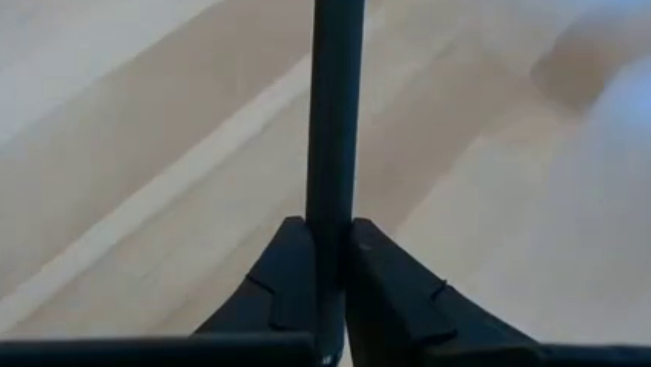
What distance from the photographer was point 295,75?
246 millimetres

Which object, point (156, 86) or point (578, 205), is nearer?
point (156, 86)

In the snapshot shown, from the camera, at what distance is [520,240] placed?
0.932 ft

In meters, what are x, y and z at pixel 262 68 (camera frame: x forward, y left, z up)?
(0.238, 0.031, 0.057)

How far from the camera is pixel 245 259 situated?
0.22 m

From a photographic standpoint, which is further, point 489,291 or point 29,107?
point 489,291

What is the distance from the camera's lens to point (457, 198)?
0.27 m

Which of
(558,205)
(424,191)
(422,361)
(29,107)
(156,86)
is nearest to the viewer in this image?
(422,361)

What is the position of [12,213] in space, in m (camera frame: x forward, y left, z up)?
(0.182, 0.120, -0.012)

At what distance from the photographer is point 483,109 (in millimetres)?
293

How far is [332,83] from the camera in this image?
10.0 cm

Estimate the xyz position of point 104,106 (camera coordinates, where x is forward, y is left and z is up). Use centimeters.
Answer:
(20.3, 9.5, 3.3)

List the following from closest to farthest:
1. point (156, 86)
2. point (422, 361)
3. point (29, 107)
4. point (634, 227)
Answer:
point (422, 361), point (29, 107), point (156, 86), point (634, 227)

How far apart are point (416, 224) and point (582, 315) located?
0.385 ft

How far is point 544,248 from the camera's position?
0.953 feet

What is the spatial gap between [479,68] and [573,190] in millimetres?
94

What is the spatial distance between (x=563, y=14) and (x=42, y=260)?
13.57 inches

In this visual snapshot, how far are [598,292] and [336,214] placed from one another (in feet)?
0.85

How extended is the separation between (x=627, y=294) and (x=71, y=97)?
32.3 centimetres

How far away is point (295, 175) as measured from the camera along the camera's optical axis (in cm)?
23.5

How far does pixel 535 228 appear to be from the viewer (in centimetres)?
29.0

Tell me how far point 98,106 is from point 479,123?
8.01 inches

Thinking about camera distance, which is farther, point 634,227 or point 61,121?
point 634,227
